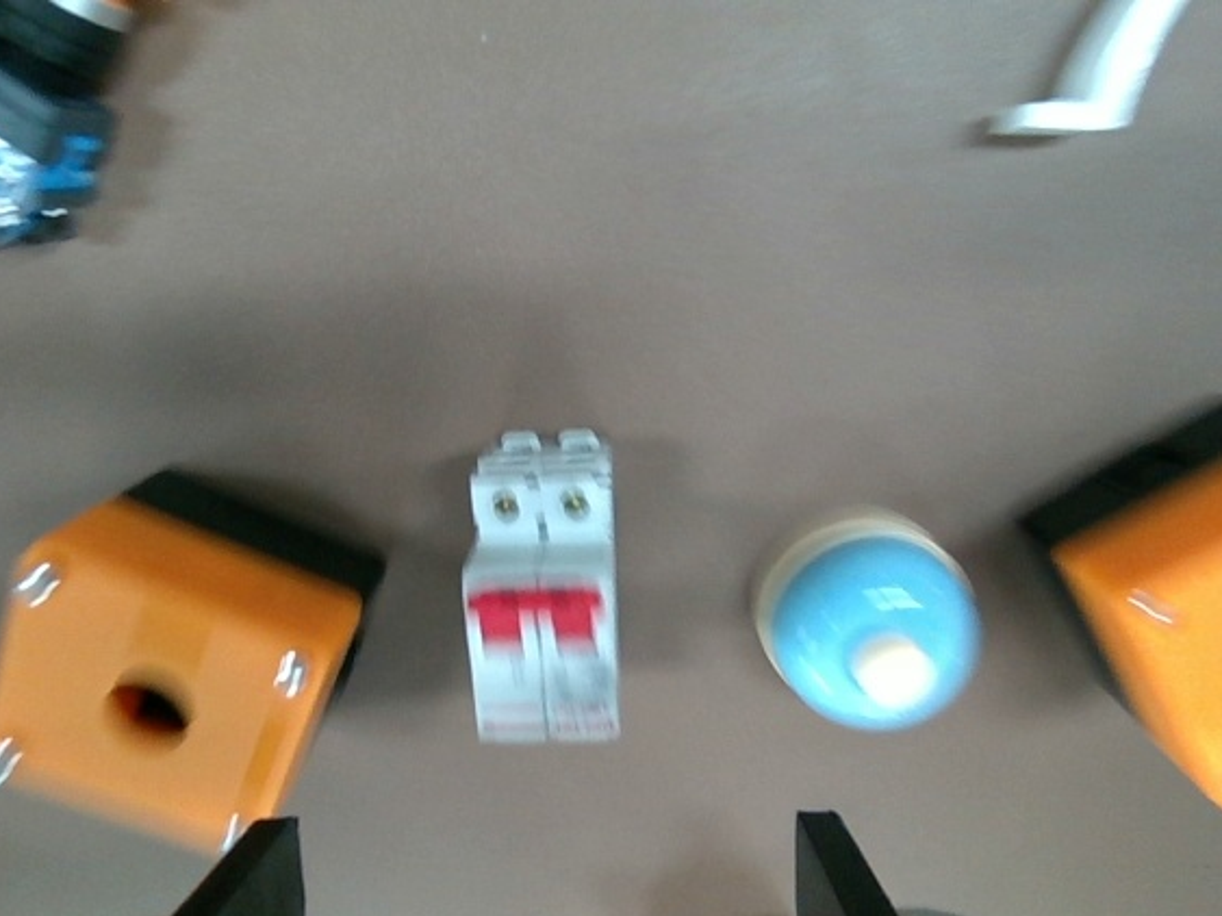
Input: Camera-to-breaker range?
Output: About 19.8cm.
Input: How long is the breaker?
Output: About 8.8cm.
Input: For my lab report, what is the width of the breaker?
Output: About 3.5cm.
